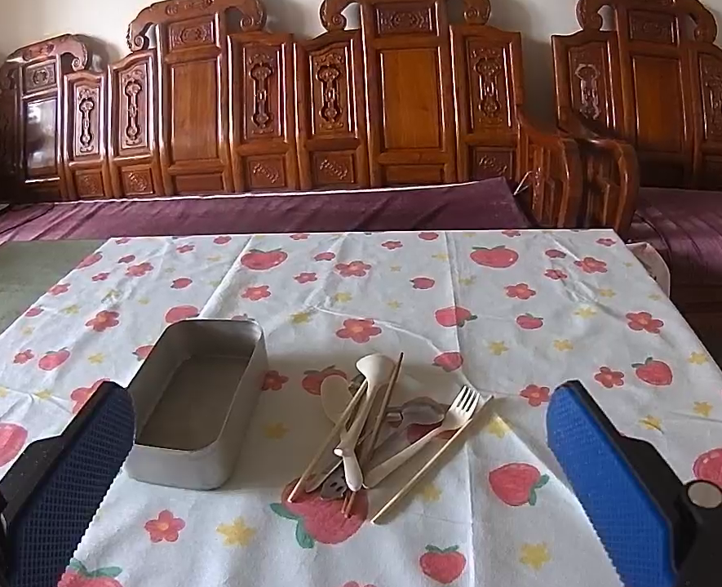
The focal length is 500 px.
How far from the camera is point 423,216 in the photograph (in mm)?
1251

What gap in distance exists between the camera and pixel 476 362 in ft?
1.871

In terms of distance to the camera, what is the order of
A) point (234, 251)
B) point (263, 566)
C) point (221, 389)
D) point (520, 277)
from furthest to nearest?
1. point (234, 251)
2. point (520, 277)
3. point (221, 389)
4. point (263, 566)

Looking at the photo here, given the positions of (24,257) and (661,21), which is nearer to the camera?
(24,257)

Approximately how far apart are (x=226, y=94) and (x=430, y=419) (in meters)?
1.362

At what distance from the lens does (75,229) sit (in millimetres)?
1373

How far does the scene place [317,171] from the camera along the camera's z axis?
152.9cm

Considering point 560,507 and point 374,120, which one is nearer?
point 560,507

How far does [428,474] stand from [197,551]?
0.213m

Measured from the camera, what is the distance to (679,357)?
53.0 cm

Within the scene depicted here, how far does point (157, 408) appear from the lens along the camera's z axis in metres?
0.520

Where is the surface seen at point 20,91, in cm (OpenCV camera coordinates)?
(-138.9, -79.3, 158.3)

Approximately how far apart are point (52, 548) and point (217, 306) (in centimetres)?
66.0

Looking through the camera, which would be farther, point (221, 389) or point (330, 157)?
point (330, 157)

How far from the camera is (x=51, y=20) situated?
1484mm

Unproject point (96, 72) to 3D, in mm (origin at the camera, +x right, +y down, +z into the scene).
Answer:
(-974, -798, 1534)

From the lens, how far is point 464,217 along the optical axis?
1216 millimetres

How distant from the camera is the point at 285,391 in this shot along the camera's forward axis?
54.8 cm

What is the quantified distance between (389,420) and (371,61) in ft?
4.059

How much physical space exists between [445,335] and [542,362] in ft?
0.415

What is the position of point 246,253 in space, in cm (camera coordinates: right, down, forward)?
(-20.1, -6.9, 86.8)

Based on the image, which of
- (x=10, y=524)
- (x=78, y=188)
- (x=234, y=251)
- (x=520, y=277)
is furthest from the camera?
(x=78, y=188)

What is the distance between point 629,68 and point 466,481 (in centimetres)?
143.4
